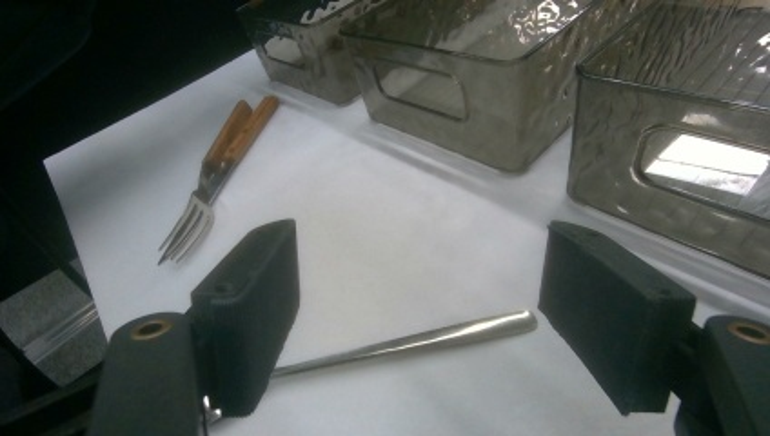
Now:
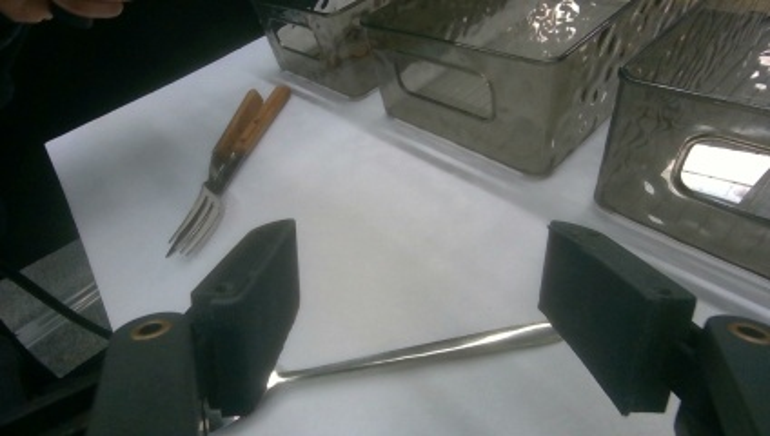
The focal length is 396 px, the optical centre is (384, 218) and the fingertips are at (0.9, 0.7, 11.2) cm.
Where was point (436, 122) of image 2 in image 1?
[416, 125]
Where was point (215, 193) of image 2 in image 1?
[204, 201]
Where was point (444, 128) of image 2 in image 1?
[423, 130]
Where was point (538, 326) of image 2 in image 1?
[521, 315]
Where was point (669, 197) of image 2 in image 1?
[637, 188]
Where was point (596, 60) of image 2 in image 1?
[563, 59]
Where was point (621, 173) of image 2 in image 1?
[592, 167]
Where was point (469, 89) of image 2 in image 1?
[449, 92]
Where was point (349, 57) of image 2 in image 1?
[333, 65]
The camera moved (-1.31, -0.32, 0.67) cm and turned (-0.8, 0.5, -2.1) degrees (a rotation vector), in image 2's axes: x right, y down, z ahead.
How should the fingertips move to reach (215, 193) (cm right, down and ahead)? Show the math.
In image 1: (204, 201)
Lens distortion: small
Without the rotation = (204, 201) rotated by (0.8, -0.5, 2.1) degrees = (201, 189)
Disparity in x = 201 - 215 = -14 px
Pixels from centre = 201 - 384 = -183 px
Depth = (focal length * move right - pixels from centre * move ahead) / disparity = (396 * (-1.31) - (-183) * 0.67) / (-14) = (-518.76 - (-122.61)) / (-14) = -396.15 / (-14) = 28.3 cm
Right of the camera = (x - centre x) * depth / focal length = (215 - 384) * 28.3 / 396 = -12.1 cm
Down from the camera = (y - centre y) * depth / focal length = (193 - 218) * 28.3 / 396 = -1.8 cm
Offset = (right, down, depth) - fingertips = (-12.1, -1.8, 28.3) - (0.9, 0.7, 11.2) = (-13.0, -2.5, 17.1) cm
Would the fingertips close on that exact spot? no
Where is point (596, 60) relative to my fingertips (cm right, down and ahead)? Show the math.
In image 1: (563, 59)
Lens distortion: small
Without the rotation = (563, 59) rotated by (0.8, -0.5, 2.1) degrees = (566, 60)
Disparity in x = 566 - 596 = -30 px
Pixels from centre = 566 - 384 = 182 px
Depth = (focal length * move right - pixels from centre * move ahead) / disparity = (396 * (-1.31) - 182 * 0.67) / (-30) = (-518.76 - 121.94) / (-30) = -640.7 / (-30) = 21.4 cm
Right of the camera ~ 11.6 cm
Down from the camera ~ -8.6 cm
Offset = (right, down, depth) - fingertips = (11.6, -8.6, 21.4) - (0.9, 0.7, 11.2) = (10.7, -9.3, 10.2) cm
Would the fingertips close on that exact spot? no
